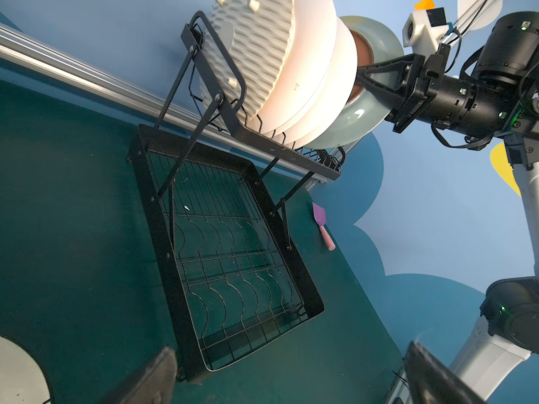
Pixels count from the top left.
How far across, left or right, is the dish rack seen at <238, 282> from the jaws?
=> 96mm to the left, approximately.
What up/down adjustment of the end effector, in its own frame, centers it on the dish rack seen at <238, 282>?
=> Move the gripper 204mm down.
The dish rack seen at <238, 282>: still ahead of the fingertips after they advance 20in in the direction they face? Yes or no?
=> No.
